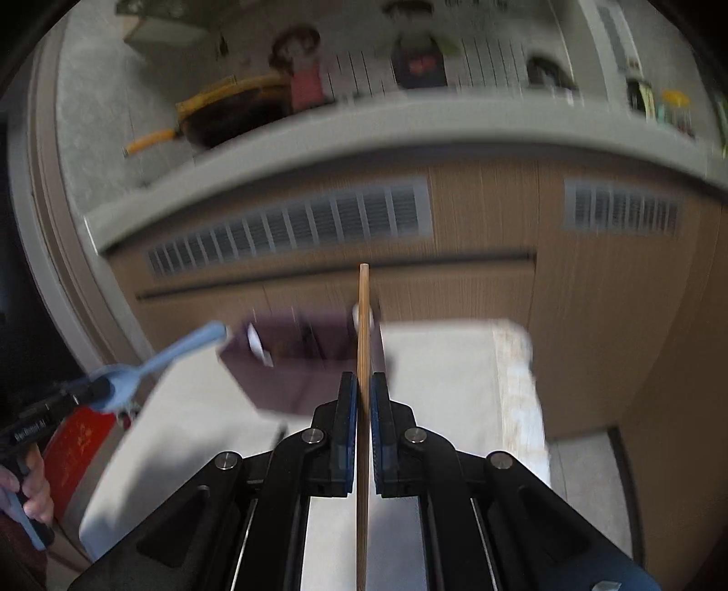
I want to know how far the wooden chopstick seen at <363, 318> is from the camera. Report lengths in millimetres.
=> 137 millimetres
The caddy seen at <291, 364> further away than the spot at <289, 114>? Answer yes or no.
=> No
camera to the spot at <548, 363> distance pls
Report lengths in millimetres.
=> 436 millimetres
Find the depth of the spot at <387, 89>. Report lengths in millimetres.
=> 675 millimetres
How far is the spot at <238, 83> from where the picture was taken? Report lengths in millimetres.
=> 413 millimetres
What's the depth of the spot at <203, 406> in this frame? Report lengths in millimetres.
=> 369 millimetres
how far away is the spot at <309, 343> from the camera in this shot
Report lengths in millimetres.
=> 340 millimetres
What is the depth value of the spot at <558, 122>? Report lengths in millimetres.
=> 215 millimetres
